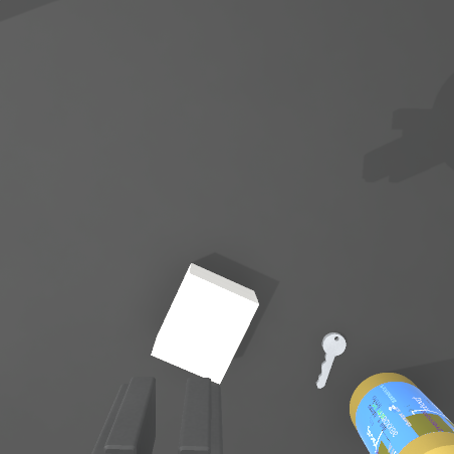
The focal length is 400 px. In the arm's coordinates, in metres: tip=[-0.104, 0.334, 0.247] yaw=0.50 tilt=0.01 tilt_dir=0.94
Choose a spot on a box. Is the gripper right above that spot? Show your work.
Box: pixel (205, 323)
Where the gripper would land: (196, 251)
Gap right in the image ≈ 0.009 m
Gap up in the image ≈ -0.046 m
Image right, in the arm's axes = (cos(yaw), sin(yaw)) = (cos(0.50), sin(0.50)) = (0.878, 0.479)
Image up, in the arm's axes = (-sin(yaw), cos(yaw)) = (-0.479, 0.878)
Move = gap right * image right + gap up * image up = 0.009 * (0.878, 0.479) + (-0.046) * (-0.479, 0.878) = (0.030, -0.036) m
Target = tip + move = (-0.104, 0.334) + (0.030, -0.036) = (-0.074, 0.298) m
Length of the move = sqrt(0.030^2 + (-0.036)^2) = 0.047 m
Lined up (within 0.02 m)? 0.047 >= 0.02, so no
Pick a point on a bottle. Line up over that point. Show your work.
Bottle: pixel (408, 427)
Where the gripper would land: (196, 251)
Gap right in the image ≈ 0.148 m
Gap up in the image ≈ -0.105 m
Image right, in the arm's axes = (cos(yaw), sin(yaw)) = (cos(0.50), sin(0.50)) = (0.878, 0.479)
Image up, in the arm's axes = (-sin(yaw), cos(yaw)) = (-0.479, 0.878)
Move = gap right * image right + gap up * image up = 0.148 * (0.878, 0.479) + (-0.105) * (-0.479, 0.878) = (0.180, -0.021) m
Target = tip + move = (-0.104, 0.334) + (0.180, -0.021) = (0.076, 0.313) m
Length of the move = sqrt(0.180^2 + (-0.021)^2) = 0.181 m
Lined up before the move (within 0.02 m)? 0.181 >= 0.02, so no
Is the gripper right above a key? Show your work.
Key: pixel (330, 353)
Where the gripper would land: (196, 251)
Gap right in the image ≈ 0.114 m
Gap up in the image ≈ -0.082 m
Image right, in the arm's axes = (cos(yaw), sin(yaw)) = (cos(0.50), sin(0.50)) = (0.878, 0.479)
Image up, in the arm's axes = (-sin(yaw), cos(yaw)) = (-0.479, 0.878)
Move = gap right * image right + gap up * image up = 0.114 * (0.878, 0.479) + (-0.082) * (-0.479, 0.878) = (0.139, -0.017) m
Target = tip + move = (-0.104, 0.334) + (0.139, -0.017) = (0.035, 0.317) m
Length of the move = sqrt(0.139^2 + (-0.017)^2) = 0.140 m
Lined up (within 0.02 m)? 0.140 >= 0.02, so no
